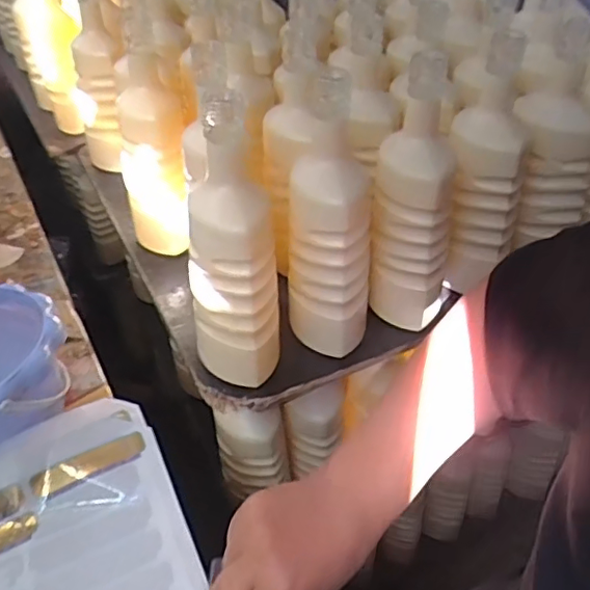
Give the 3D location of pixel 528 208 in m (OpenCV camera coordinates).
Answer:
(0.237, -0.088, 0.620)

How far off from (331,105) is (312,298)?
174 millimetres

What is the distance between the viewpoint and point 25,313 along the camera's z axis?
0.552 metres

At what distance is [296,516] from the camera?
1.298ft

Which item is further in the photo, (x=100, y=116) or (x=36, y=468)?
(x=100, y=116)

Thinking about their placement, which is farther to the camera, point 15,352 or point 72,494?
point 15,352

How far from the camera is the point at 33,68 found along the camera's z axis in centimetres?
101.9

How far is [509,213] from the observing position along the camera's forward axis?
568 mm

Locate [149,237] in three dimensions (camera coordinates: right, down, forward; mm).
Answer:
(-172, -68, 716)

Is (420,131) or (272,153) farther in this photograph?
(272,153)

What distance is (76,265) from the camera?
1174 mm

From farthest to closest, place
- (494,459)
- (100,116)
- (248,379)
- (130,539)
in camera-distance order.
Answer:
(100,116), (248,379), (130,539), (494,459)

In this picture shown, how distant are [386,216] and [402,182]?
3.9 cm

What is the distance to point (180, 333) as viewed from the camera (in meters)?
0.614

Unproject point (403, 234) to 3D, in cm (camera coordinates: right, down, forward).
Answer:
(9.5, -5.3, 53.5)

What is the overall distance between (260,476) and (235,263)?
0.978 ft

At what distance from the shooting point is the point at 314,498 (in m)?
0.411

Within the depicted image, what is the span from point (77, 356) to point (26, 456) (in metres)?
0.149

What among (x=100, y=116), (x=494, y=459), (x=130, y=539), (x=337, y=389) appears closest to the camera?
(x=494, y=459)

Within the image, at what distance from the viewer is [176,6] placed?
3.005 ft

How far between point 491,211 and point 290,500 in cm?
32.8

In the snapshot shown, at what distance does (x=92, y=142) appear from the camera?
0.880m
